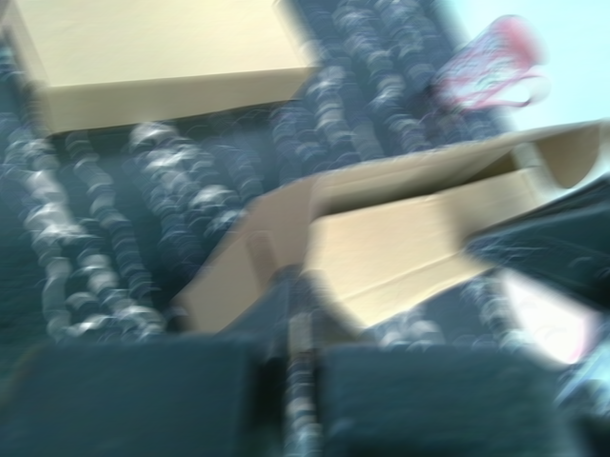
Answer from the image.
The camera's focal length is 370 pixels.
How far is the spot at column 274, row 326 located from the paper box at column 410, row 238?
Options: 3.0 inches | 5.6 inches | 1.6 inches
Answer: 5.6 inches
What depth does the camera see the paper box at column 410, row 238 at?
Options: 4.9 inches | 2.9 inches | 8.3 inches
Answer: 8.3 inches
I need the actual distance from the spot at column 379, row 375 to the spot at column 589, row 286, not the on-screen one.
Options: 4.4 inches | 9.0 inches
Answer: 9.0 inches
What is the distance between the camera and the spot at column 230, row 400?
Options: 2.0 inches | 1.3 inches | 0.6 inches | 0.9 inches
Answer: 1.3 inches
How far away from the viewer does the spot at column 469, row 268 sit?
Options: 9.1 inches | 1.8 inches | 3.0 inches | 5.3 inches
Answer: 9.1 inches
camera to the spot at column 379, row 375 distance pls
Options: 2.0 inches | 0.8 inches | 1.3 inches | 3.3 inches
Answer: 1.3 inches
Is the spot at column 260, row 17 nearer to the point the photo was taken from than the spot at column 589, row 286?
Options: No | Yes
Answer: No
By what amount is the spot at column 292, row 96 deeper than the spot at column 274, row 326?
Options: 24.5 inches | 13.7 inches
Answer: 13.7 inches
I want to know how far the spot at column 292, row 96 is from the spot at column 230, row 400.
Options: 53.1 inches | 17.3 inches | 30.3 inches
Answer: 17.3 inches
